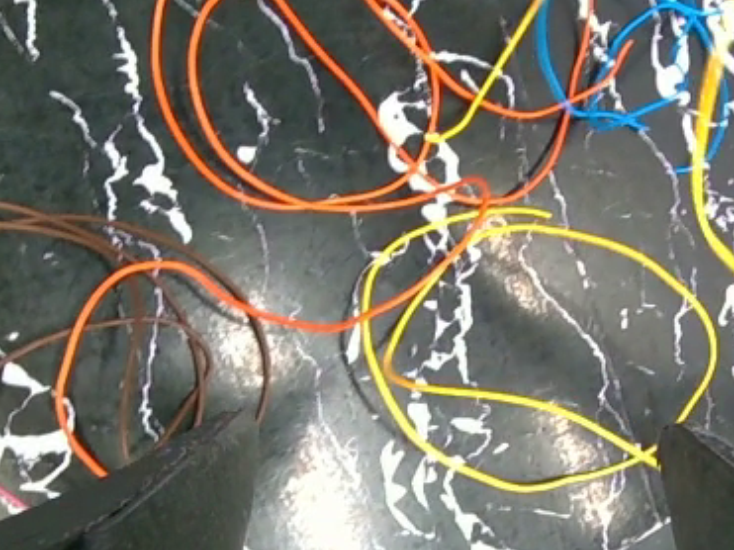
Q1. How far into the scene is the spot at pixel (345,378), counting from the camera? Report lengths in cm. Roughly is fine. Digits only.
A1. 27

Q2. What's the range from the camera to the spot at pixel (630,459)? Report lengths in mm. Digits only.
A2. 308

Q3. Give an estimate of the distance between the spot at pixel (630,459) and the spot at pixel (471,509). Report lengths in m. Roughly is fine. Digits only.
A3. 0.08

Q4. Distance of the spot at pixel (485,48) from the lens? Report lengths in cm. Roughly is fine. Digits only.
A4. 30

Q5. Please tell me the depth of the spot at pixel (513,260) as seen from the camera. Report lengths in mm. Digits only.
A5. 299

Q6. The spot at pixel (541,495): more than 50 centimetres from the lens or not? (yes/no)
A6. no

